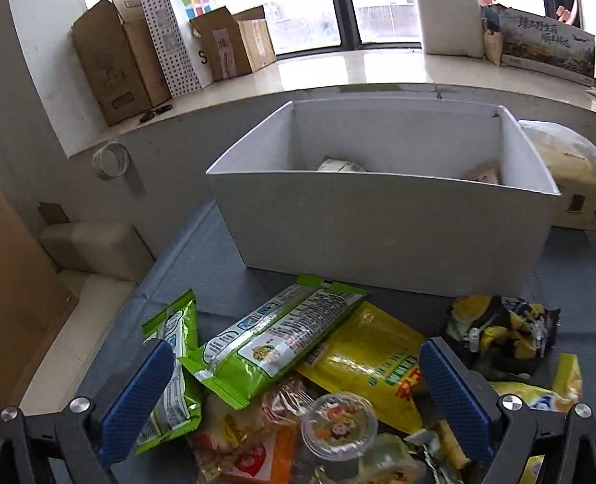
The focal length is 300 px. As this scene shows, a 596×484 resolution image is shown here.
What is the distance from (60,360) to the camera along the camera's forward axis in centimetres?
55.6

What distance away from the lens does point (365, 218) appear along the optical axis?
0.712 feet

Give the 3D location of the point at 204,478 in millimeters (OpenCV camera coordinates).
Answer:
(-68, 171, 155)

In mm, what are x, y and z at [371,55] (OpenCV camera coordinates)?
(190, -484, 635)

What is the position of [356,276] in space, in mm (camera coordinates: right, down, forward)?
(54, 31, 266)

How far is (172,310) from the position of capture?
271 millimetres

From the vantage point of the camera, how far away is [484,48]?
508 millimetres

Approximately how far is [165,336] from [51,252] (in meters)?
1.111

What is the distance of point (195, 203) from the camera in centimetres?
62.9

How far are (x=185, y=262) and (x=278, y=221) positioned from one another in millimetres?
166

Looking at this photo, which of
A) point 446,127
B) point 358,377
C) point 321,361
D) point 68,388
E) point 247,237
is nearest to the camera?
point 358,377

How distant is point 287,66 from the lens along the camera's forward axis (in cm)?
65.8

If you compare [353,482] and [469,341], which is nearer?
[353,482]

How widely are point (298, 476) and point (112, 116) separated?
3.257 feet

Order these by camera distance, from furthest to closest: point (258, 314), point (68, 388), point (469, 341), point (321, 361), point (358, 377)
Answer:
point (68, 388), point (258, 314), point (321, 361), point (358, 377), point (469, 341)

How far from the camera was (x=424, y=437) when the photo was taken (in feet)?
0.467

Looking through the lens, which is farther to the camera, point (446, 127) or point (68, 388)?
point (68, 388)

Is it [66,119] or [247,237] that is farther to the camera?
[66,119]

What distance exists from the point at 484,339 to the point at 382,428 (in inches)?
3.46

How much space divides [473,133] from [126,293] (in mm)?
886

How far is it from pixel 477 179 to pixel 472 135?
0.193 feet

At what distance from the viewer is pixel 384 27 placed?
0.724 metres

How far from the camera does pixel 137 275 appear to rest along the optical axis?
2.586 ft
